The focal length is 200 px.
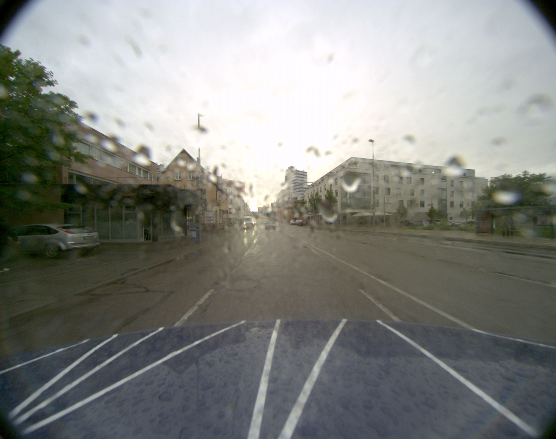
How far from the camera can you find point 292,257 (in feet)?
29.6

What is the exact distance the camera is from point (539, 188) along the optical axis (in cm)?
1739

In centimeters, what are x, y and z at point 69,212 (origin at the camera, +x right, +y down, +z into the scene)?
(-1546, -66, 1437)

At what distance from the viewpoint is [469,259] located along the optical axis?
294 inches

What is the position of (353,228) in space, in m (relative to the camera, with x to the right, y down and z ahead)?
(13.74, 1.29, 36.06)

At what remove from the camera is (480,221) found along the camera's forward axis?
61.0 ft

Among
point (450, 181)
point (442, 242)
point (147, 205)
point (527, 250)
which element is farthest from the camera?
point (450, 181)

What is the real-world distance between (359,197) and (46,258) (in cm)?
4768

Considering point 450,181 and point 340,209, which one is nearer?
point 340,209

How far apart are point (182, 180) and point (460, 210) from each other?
72.4 metres

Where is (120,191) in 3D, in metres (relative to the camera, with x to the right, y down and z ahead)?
(-11.31, -2.13, 13.92)

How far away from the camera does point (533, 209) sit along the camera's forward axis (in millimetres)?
15600

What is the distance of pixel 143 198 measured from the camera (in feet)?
47.1

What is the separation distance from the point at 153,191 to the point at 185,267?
9.83 m

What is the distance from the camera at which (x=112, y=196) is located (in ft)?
46.5

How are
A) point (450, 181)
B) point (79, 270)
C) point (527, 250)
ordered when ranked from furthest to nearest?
1. point (450, 181)
2. point (527, 250)
3. point (79, 270)

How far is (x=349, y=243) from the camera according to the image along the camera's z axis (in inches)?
543

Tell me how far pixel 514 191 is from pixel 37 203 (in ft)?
120

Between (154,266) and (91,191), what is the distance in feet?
36.9

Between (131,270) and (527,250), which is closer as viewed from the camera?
(131,270)

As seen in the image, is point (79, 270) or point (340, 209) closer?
point (79, 270)

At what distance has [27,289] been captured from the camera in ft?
17.4

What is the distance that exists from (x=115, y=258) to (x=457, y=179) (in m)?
76.7
